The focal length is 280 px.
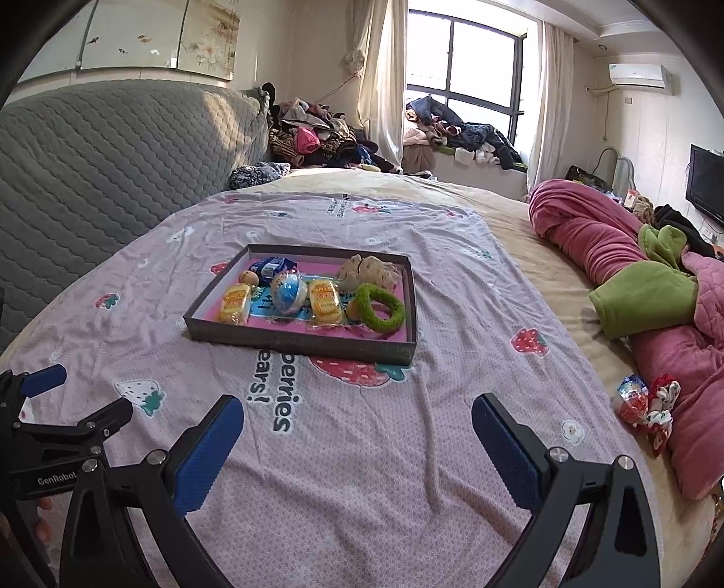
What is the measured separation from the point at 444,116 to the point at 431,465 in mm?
3215

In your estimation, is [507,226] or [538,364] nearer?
[538,364]

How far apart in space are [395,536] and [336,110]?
2.806 metres

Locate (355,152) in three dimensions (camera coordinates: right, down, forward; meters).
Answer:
(-0.027, -1.164, 1.732)

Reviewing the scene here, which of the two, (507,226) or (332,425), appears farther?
(507,226)

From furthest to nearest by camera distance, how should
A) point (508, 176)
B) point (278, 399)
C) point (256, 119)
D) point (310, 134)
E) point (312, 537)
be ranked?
1. point (508, 176)
2. point (310, 134)
3. point (256, 119)
4. point (278, 399)
5. point (312, 537)

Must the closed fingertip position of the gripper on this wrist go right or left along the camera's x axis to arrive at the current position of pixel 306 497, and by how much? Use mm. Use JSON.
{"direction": "left", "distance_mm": 42}

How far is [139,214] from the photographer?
62.9cm

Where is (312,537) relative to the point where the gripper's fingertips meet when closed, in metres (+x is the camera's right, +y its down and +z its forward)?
(-0.035, 0.123, 0.023)

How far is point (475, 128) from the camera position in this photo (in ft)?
7.329

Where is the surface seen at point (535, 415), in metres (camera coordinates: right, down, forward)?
(0.195, 0.110, 0.249)

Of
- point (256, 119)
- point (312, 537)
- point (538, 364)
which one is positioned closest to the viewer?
point (312, 537)

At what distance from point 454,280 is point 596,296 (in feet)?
0.997

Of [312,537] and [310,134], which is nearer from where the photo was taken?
[312,537]

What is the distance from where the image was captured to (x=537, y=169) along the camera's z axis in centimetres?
207.9

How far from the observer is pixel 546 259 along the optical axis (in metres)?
0.638

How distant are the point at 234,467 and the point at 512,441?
0.692 ft

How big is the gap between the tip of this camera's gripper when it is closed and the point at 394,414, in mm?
144

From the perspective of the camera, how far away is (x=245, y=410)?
0.812 feet

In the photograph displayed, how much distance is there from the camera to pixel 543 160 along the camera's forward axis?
6.592 ft

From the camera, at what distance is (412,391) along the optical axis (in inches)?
11.28

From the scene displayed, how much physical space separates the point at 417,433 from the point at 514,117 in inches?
151.10

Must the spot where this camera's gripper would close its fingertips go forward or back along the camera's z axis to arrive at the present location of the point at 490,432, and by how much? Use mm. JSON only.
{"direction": "back", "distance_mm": 36}

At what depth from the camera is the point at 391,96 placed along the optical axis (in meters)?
1.902

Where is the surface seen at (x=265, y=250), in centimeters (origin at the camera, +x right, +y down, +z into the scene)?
(-17.9, -12.4, 49.6)

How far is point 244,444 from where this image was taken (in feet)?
0.703

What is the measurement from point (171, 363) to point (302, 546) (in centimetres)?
25.9
